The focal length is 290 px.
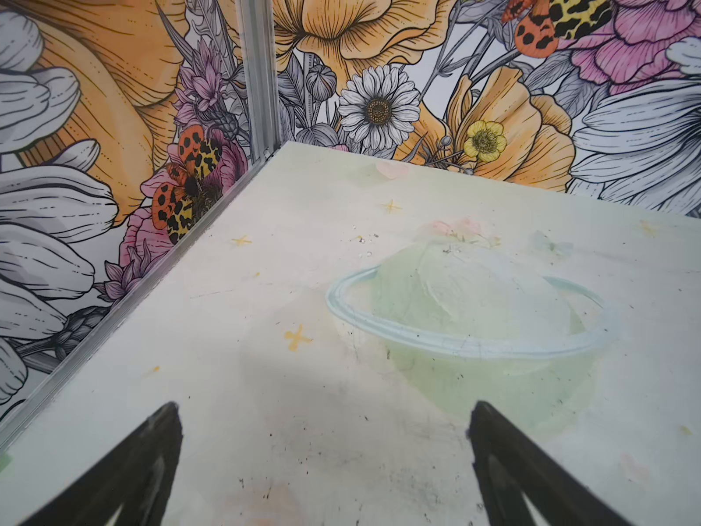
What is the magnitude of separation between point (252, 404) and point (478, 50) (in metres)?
0.47

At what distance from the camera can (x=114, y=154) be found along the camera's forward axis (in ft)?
0.89

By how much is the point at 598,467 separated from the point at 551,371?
65 mm

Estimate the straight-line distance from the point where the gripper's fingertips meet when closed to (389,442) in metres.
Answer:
0.14

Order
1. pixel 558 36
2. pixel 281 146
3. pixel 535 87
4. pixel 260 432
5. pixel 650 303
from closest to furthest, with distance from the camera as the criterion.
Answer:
1. pixel 260 432
2. pixel 650 303
3. pixel 558 36
4. pixel 535 87
5. pixel 281 146

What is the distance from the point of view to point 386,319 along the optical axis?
28.5 centimetres

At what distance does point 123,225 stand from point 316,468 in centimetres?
29.4

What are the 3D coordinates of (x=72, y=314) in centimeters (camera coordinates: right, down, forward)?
(-26.8, 4.6, 26.6)

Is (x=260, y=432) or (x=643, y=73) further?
(x=643, y=73)

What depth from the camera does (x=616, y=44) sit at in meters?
0.36

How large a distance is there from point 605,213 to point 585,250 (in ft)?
0.35

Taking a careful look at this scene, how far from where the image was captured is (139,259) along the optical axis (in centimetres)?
33.2

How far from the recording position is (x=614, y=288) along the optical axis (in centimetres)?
33.7

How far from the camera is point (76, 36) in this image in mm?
217

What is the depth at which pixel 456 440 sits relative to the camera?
21.8 cm

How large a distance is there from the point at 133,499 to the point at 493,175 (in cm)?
53.5

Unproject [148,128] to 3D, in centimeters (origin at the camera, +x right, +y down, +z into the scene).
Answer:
(-22.1, -13.7, 30.3)

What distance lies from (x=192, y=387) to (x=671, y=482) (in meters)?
0.34

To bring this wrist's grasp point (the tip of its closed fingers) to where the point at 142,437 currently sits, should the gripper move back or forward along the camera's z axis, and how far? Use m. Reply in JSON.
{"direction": "back", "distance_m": 0.021}

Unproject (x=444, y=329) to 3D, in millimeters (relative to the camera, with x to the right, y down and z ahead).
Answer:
(86, 57, 283)

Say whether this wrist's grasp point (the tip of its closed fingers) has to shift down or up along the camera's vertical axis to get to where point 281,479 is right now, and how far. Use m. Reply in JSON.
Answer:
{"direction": "down", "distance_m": 0.082}

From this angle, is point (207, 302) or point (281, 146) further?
point (281, 146)

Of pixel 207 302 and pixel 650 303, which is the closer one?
pixel 207 302

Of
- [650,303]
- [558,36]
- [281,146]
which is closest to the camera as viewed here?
[650,303]

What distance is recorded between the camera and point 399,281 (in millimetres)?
321

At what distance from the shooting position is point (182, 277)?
0.30 meters

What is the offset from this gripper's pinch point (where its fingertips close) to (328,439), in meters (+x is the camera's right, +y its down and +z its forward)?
(-0.009, 0.068, 0.115)
